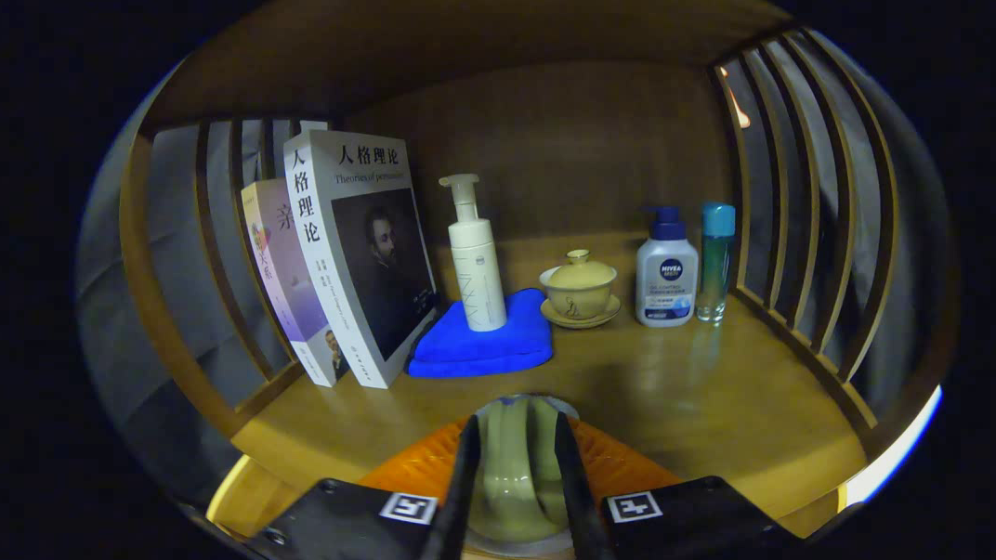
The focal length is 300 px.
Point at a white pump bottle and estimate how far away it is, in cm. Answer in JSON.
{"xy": [476, 261], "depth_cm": 28.3}
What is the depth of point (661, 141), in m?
0.286
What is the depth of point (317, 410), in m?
0.220
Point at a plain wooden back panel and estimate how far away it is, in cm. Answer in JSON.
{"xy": [562, 149], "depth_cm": 31.4}
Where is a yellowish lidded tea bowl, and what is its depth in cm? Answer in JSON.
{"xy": [579, 288], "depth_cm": 28.2}
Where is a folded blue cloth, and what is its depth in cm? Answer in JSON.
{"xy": [483, 348], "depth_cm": 26.1}
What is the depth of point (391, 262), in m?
0.281
